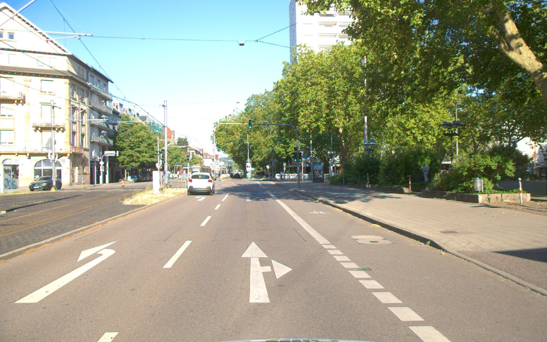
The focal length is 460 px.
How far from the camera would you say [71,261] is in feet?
27.2

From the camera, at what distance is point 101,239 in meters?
11.0

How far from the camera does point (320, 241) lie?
10977 millimetres

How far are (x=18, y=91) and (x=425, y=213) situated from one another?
6531cm

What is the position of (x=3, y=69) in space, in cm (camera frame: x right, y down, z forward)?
(-3827, -1310, 6409)

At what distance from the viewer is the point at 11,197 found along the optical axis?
33034mm

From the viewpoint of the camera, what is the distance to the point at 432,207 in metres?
18.0

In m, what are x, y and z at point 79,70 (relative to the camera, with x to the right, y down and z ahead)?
(-31.57, -14.90, 73.33)

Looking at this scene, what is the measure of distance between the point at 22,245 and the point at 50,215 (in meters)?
8.06

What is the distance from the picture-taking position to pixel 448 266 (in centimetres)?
815

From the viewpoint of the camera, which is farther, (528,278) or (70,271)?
(70,271)

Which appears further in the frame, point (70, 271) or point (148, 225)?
point (148, 225)

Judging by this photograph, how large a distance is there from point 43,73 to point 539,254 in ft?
231

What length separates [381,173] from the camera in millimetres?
31302

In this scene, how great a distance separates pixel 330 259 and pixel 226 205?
1485cm

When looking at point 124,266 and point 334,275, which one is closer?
point 334,275

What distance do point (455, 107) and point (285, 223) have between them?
67.8 m

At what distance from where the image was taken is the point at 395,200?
74.8 feet

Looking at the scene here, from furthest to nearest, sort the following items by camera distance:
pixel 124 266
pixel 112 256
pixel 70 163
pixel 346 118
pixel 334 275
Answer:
pixel 70 163, pixel 346 118, pixel 112 256, pixel 124 266, pixel 334 275

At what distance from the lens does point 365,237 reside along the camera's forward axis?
11.9 meters

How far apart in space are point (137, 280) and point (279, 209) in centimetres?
1426

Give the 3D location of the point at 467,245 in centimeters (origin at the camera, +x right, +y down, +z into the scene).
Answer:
(404, 157, 983)

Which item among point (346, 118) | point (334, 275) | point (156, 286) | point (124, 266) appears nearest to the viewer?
point (156, 286)
